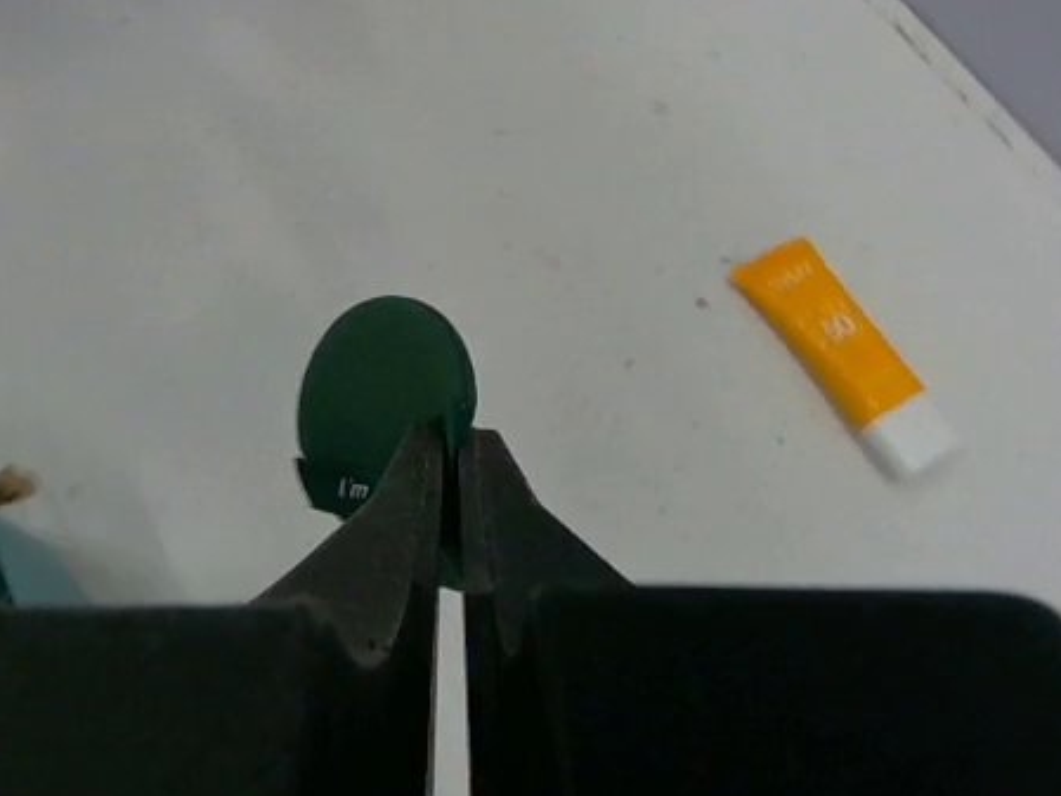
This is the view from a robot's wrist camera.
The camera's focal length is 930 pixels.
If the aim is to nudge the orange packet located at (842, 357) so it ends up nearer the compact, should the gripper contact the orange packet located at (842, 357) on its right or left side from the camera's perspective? right
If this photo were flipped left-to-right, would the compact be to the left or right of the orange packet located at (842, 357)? right
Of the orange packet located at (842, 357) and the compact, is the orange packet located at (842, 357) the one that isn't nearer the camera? yes
